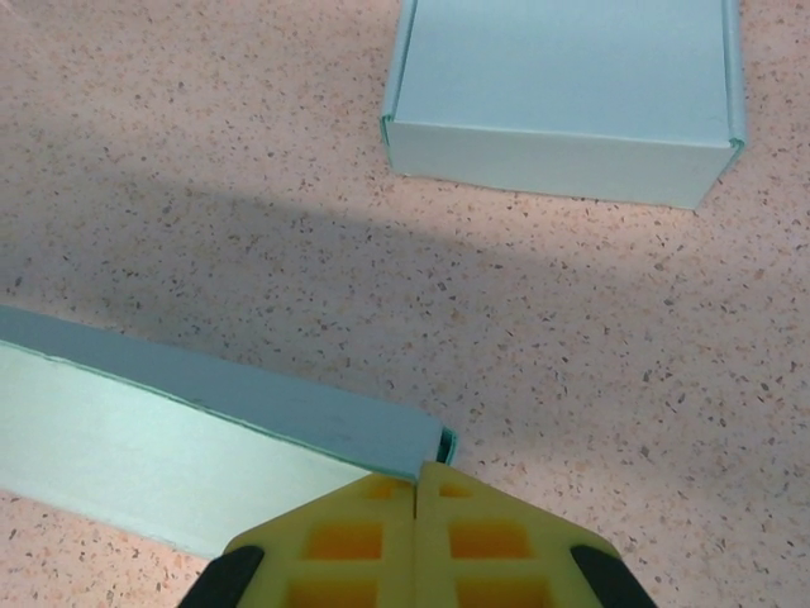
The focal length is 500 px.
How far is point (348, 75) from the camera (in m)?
0.282
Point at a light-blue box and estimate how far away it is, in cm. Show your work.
Pixel: (575, 98)
Edge pixels: (384, 104), (743, 104)
Size in the image = 743 - 384 = 359 px
Physical size ~ 15.2 cm
Depth = focal length * physical size / size in the image = 500 * 15.2 / 359 = 21.2 cm
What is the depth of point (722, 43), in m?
0.214
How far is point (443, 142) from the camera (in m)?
0.224
